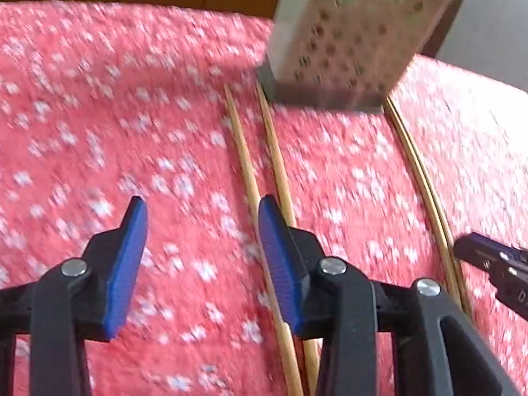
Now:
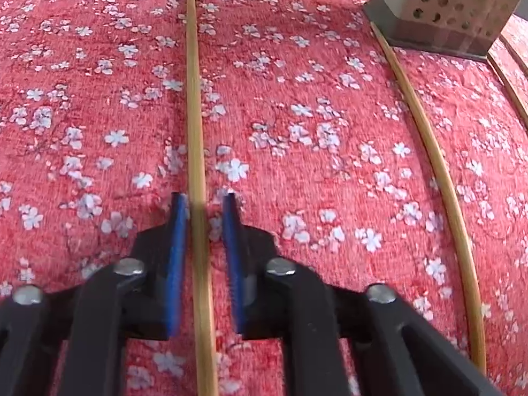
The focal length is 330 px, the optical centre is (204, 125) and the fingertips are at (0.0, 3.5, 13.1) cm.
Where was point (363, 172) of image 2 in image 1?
[209, 216]
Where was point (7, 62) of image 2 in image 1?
out of view
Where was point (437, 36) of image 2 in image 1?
[319, 95]
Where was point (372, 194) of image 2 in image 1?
[214, 234]
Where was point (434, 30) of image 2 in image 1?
[316, 89]
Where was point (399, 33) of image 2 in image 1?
[279, 94]
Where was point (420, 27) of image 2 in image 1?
[301, 88]
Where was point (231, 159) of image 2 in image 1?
[101, 200]
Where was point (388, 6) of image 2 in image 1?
[271, 68]
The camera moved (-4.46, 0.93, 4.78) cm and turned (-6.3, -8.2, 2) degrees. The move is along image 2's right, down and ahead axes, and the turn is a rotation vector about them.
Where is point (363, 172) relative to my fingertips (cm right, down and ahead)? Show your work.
Match in image 1: (209, 216)
Lens distortion: too large to triangulate
Depth ≈ 14.4 cm
Right of the camera ≈ 7.6 cm
Down from the camera ≈ 2.3 cm
From the fingertips = (right, down, depth) - fingertips = (7.6, 2.3, 14.4) - (0.0, 3.5, 13.1) = (7.6, -1.2, 1.3) cm
Between the fingers? no
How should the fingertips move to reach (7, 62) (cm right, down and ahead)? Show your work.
Match in image 1: out of view, so can't triangulate
Depth ≈ 18.4 cm
Right of the camera ≈ -12.8 cm
Down from the camera ≈ -4.1 cm
From the fingertips = (right, down, depth) - fingertips = (-12.8, -4.1, 18.4) - (0.0, 3.5, 13.1) = (-12.8, -7.6, 5.3) cm
Between the fingers? no
